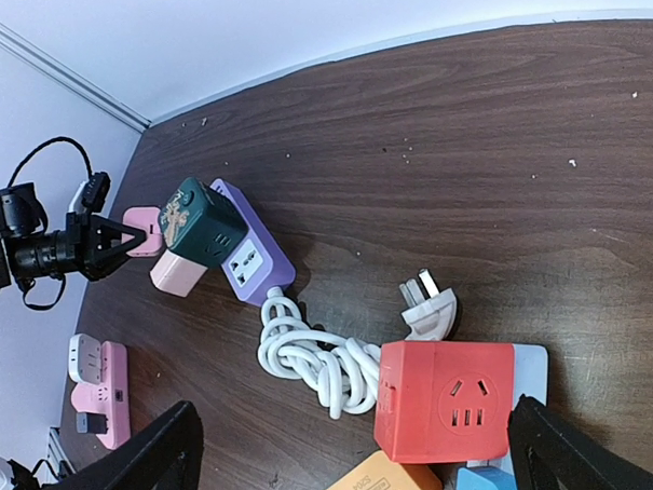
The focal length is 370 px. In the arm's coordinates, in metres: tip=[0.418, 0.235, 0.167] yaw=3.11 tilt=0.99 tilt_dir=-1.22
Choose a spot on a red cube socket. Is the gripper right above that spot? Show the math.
Red cube socket: pixel (445, 404)
Spot straight below the gripper: (437, 415)
Error right in the image ≈ 0.003 m
Error up in the image ≈ 0.005 m
Image right, in the arm's axes = (cos(yaw), sin(yaw)) = (cos(3.11), sin(3.11)) = (-1.000, 0.032)
Image up, in the arm's axes = (-sin(yaw), cos(yaw)) = (-0.032, -1.000)
Move = error right × image right + error up × image up = 0.003 × (-1.000, 0.032) + 0.005 × (-0.032, -1.000) = (-0.003, -0.005) m
New position = tip + move = (0.418, 0.235) + (-0.003, -0.005) = (0.415, 0.230) m
Length of the move = √((-0.003)² + (-0.005)²) = 0.006 m
Lined up (within 0.02 m)? 0.006 < 0.02, so yes
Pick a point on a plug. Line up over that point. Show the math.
Plug: pixel (430, 317)
Spot straight below the gripper: (437, 415)
Error right in the image ≈ -0.015 m
Error up in the image ≈ 0.057 m
Image right, in the arm's axes = (cos(yaw), sin(yaw)) = (cos(3.11), sin(3.11)) = (-1.000, 0.032)
Image up, in the arm's axes = (-sin(yaw), cos(yaw)) = (-0.032, -1.000)
Move = error right × image right + error up × image up = -0.015 × (-1.000, 0.032) + 0.057 × (-0.032, -1.000) = (0.013, -0.057) m
New position = tip + move = (0.418, 0.235) + (0.013, -0.057) = (0.431, 0.178) m
Length of the move = √(0.013² + (-0.057)²) = 0.058 m
Already lined up (within 0.02 m)? 0.058 ≥ 0.02, so no
